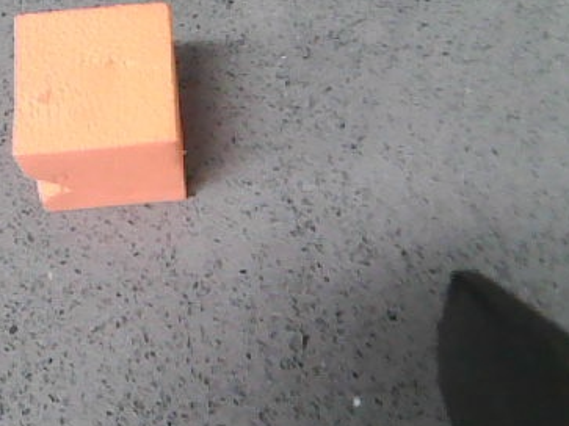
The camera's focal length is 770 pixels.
- the orange cube located at (97, 101) real width: 60 millimeters
